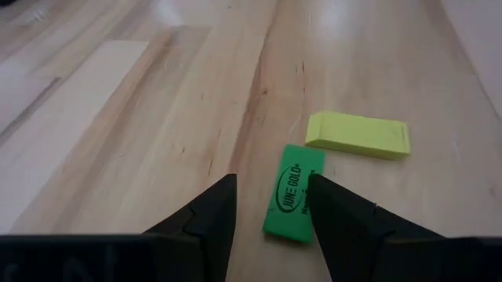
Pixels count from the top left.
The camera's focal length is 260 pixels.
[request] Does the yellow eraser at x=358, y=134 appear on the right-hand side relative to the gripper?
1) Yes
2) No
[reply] 1)
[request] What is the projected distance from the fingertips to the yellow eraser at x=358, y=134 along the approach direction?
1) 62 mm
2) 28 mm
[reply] 2)
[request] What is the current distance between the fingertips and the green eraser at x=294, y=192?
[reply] 11 mm.
